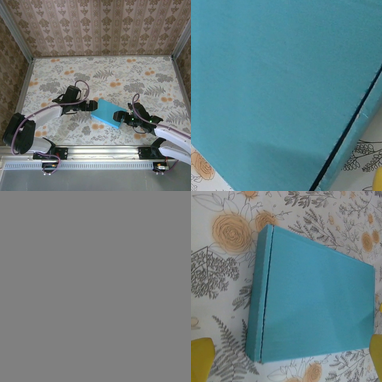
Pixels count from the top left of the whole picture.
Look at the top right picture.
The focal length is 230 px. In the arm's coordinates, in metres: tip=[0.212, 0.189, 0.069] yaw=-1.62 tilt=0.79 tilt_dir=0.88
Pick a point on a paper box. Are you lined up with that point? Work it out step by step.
Paper box: at (268, 86)
Going straight down, the gripper lands at: (295, 162)
Gap right in the image ≈ -0.016 m
Gap up in the image ≈ 0.038 m
Image right, in the arm's axes = (cos(yaw), sin(yaw)) = (cos(-1.62), sin(-1.62)) = (-0.049, -0.999)
Image up, in the arm's axes = (-sin(yaw), cos(yaw)) = (0.999, -0.049)
Move = gap right × image right + gap up × image up = -0.016 × (-0.049, -0.999) + 0.038 × (0.999, -0.049) = (0.039, 0.014) m
Target = tip + move = (0.212, 0.189) + (0.039, 0.014) = (0.251, 0.203) m
Length of the move = √(0.039² + 0.014²) = 0.041 m
Lined up (within 0.02 m)? 0.041 ≥ 0.02, so no
